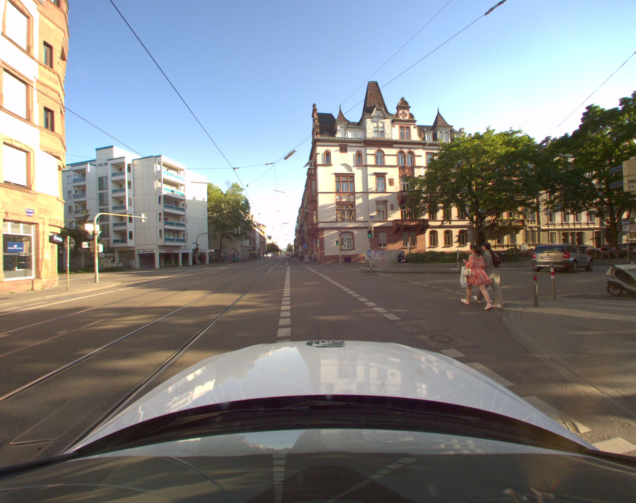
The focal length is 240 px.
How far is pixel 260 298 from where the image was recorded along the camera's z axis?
809 cm

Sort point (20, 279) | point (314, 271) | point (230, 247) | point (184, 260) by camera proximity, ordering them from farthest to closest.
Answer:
point (230, 247)
point (184, 260)
point (314, 271)
point (20, 279)

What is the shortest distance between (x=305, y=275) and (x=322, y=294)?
739 cm

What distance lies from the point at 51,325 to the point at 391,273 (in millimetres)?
14461

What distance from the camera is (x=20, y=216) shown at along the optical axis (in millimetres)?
11790

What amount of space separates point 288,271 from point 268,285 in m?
8.40

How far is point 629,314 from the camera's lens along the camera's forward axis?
499 centimetres

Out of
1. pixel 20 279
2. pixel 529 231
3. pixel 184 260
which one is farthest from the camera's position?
pixel 184 260

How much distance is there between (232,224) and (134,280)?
158ft

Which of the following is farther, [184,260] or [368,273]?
[184,260]

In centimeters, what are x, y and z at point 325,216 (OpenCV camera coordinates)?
(44, -463, 3275)

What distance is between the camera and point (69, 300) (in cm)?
957

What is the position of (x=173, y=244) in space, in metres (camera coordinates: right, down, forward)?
(-25.31, -1.00, 40.54)

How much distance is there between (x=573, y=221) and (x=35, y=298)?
60.3 m

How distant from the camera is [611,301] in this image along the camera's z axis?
6346mm

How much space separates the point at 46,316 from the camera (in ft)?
22.3

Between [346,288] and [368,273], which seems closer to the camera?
[346,288]

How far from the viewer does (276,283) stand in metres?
12.1

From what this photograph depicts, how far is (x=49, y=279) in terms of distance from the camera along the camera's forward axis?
13032mm

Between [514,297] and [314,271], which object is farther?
[314,271]

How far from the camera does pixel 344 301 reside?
7.10 meters

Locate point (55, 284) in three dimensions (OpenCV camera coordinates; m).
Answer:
(-16.34, 2.04, 14.57)

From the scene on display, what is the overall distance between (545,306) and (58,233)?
75.2ft
